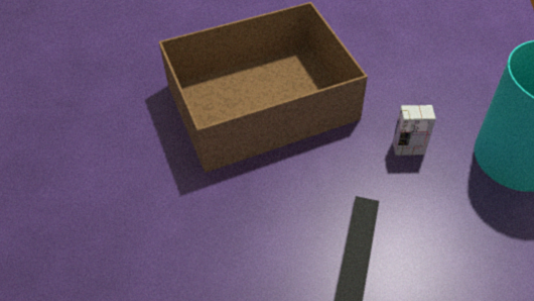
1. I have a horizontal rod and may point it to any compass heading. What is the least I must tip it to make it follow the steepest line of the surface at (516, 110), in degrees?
90
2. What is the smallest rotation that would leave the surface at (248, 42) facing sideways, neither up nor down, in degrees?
0
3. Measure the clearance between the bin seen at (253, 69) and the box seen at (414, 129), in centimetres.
4.4
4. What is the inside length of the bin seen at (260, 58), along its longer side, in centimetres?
17.5
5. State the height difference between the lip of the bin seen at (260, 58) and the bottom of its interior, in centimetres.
6.4
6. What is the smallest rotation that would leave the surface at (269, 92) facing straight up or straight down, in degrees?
0
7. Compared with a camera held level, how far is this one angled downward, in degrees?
52
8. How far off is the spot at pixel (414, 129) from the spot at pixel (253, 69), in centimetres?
21.2
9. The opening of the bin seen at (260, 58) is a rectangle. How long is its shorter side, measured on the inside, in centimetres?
13.0
